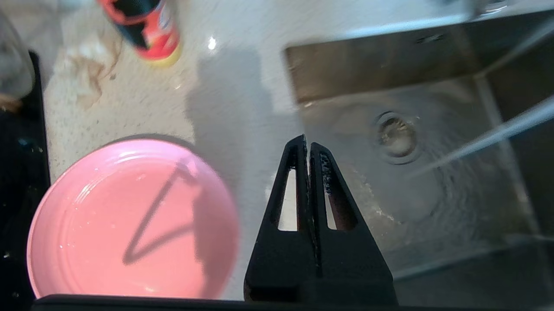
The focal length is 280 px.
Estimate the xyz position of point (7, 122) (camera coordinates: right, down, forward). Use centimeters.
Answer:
(-29.3, -4.0, 30.2)

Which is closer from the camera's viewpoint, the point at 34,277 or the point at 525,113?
the point at 34,277

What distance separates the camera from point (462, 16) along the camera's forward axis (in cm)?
42.6

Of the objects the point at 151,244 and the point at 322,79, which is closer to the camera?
the point at 151,244

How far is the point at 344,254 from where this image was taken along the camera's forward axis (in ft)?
0.25

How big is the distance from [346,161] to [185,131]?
0.35m

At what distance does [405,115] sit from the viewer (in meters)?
0.61

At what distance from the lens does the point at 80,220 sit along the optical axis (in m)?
0.30

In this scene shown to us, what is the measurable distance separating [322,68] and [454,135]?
1.150 feet

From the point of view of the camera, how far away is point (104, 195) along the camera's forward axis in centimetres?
30.5

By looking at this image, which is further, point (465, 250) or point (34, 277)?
point (465, 250)

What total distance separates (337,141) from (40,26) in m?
0.50

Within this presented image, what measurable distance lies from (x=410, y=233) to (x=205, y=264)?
1.403ft

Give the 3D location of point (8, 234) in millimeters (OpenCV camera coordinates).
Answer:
(-277, 78, 286)

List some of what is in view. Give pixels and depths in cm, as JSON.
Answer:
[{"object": "pink plate", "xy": [129, 220], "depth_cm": 30.4}]

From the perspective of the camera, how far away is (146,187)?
0.31m

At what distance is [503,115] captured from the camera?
60.7 centimetres

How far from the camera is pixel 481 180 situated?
1.936ft
